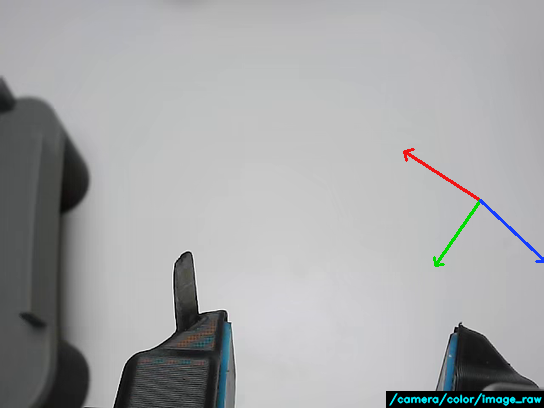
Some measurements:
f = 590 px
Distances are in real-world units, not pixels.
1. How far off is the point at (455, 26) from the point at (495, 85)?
Roughly 0.056 m.
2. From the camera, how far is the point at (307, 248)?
0.305 m, roughly.
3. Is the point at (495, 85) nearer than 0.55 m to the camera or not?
yes
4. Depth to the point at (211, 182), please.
Looks like 0.323 m.
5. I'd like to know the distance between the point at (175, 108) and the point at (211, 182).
I get 0.058 m.
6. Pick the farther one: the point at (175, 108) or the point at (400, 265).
It's the point at (175, 108).
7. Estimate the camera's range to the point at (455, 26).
0.369 m, roughly.
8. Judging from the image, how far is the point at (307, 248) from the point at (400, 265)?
Approximately 0.050 m.
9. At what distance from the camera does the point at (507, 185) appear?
It's 0.315 m away.
